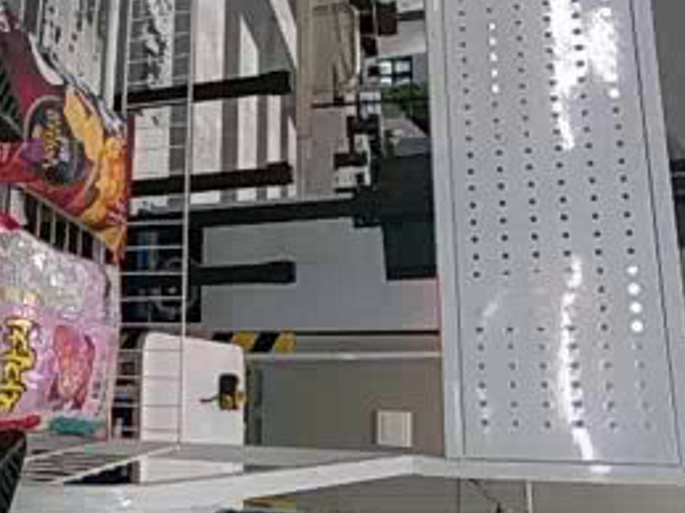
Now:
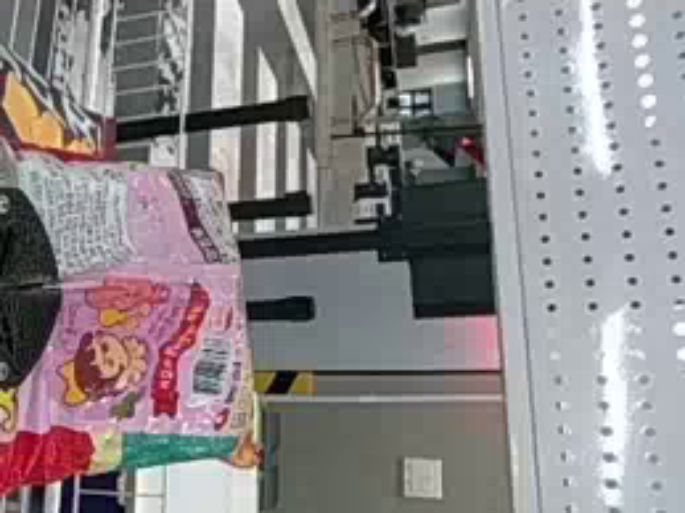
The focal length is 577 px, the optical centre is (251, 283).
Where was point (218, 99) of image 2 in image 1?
[200, 69]
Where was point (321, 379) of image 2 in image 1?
[301, 338]
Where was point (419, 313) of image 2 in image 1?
[390, 275]
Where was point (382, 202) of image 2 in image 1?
[361, 171]
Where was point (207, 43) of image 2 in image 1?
[190, 12]
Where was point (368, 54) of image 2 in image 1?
[349, 21]
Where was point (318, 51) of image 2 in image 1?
[299, 20]
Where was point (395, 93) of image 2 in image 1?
[376, 61]
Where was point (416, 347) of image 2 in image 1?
[388, 308]
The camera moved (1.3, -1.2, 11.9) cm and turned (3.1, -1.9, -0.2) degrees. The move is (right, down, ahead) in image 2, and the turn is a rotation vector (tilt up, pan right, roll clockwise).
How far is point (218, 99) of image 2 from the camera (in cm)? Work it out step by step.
Same point in image 1: (200, 69)
Lens distortion: small
Corrected for the turn = (200, 69) rotated by (-3.1, 1.9, 0.2) degrees = (221, 104)
Disparity in y = 104 − 99 = 5 px, too small to triangulate
Depth ≈ 353.4 cm
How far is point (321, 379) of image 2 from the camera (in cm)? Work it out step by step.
Same point in image 1: (301, 338)
Lens distortion: small
Corrected for the turn = (301, 338) rotated by (-3.1, 1.9, 0.2) degrees = (320, 370)
Disparity in y = 370 − 379 = -9 px, too small to triangulate
Depth ≈ 204.6 cm
